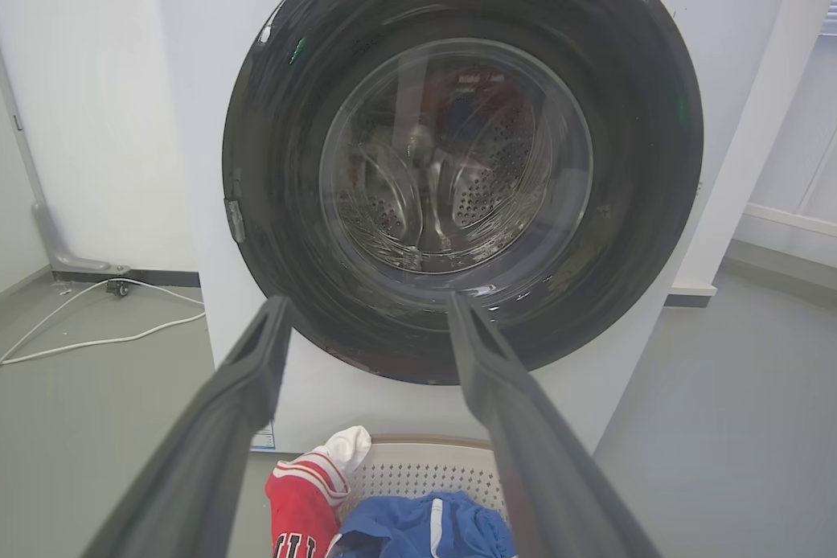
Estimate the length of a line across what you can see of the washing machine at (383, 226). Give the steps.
Physical size ≈ 54.7 cm
Endpoints: (194, 226), (685, 226)
Size in pixels = 685 - 194 = 491 px
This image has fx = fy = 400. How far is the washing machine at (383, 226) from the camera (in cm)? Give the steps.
Depth = focal length × physical size / size in pixels = 400 × 54.7 / 491 = 44.6 cm
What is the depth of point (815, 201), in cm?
139.6
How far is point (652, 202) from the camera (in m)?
0.410
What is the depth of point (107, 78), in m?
0.915
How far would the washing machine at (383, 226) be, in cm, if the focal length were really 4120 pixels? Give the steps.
Depth = focal length × physical size / size in pixels = 4120 × 54.7 / 491 = 459.0 cm
